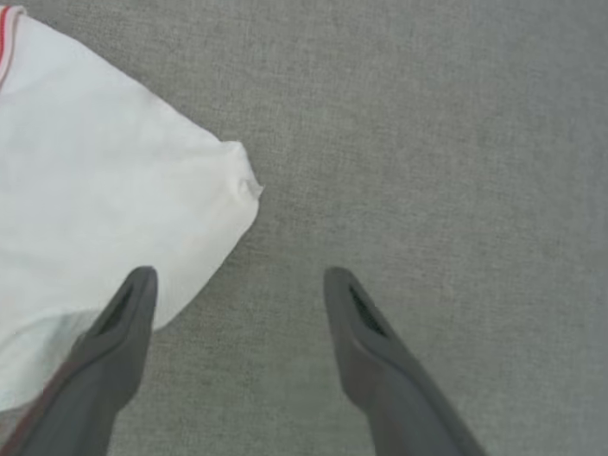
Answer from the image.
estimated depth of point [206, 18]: 19.1 centimeters
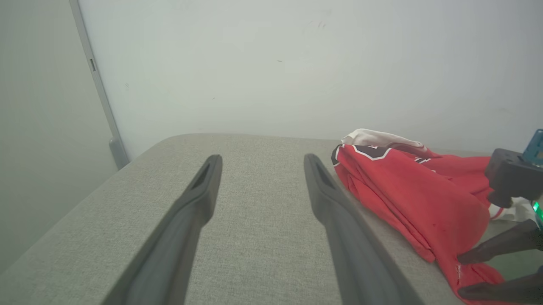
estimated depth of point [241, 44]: 57.1 centimeters
